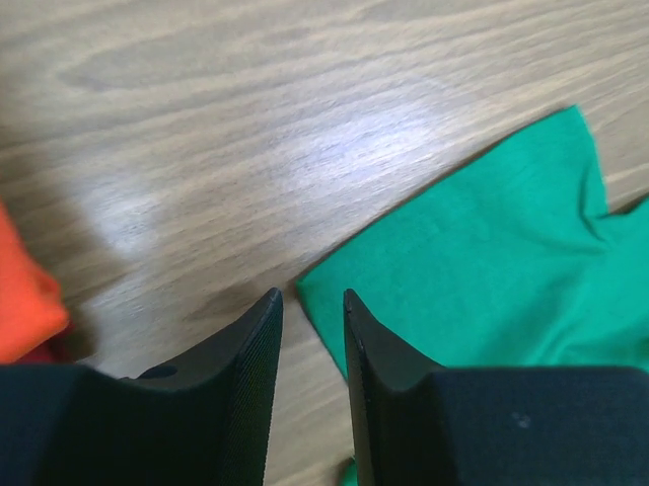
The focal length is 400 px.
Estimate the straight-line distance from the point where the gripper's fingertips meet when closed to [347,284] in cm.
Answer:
2.8

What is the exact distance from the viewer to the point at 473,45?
0.179m

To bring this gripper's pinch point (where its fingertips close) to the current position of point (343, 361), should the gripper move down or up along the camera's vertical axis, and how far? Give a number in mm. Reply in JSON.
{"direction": "down", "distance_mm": 32}

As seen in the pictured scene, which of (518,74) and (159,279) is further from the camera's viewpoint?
(518,74)

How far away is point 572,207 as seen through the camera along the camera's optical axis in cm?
20.7

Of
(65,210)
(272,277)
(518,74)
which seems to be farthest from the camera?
(518,74)

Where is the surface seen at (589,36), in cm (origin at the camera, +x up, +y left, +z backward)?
(10.7, -13.4, -20.0)

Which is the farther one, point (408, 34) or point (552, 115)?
point (552, 115)

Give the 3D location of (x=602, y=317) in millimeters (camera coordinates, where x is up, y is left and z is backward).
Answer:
(-40, -158, -226)

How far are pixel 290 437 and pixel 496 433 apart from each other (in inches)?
6.48

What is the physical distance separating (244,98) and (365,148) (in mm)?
53

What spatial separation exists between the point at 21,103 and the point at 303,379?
0.146 metres

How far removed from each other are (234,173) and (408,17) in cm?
10.0

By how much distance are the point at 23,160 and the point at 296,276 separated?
4.12 inches

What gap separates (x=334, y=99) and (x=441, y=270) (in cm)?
9.1

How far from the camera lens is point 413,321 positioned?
0.186 metres

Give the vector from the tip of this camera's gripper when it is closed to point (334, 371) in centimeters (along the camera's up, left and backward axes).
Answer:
(-3.7, -0.9, -2.9)

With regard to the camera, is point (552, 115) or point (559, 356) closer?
point (552, 115)

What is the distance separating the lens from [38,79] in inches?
5.12

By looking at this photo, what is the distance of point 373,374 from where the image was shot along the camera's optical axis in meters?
0.071

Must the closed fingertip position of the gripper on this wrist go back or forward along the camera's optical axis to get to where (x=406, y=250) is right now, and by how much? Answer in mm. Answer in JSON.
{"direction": "forward", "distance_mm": 30}

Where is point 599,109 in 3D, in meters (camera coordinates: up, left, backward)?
(0.073, -0.145, -0.208)

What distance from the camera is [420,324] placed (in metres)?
0.188

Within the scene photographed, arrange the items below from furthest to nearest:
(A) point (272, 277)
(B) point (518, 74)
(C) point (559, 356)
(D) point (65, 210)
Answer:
1. (C) point (559, 356)
2. (B) point (518, 74)
3. (A) point (272, 277)
4. (D) point (65, 210)

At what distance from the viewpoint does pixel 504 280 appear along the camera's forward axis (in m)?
0.200

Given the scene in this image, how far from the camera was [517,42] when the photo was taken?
18.7cm

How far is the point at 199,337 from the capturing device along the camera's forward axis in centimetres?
15.8
